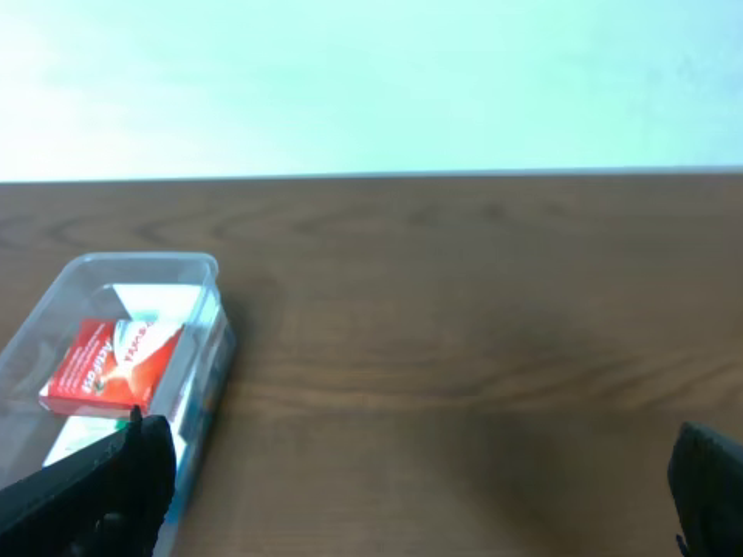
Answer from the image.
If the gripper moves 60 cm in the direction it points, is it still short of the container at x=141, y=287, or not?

No

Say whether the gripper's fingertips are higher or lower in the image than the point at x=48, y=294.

Lower

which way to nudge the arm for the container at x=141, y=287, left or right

Left

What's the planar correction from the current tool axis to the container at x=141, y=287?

Left: 25.3 cm, then down: 12.3 cm

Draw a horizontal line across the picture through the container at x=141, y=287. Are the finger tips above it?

No

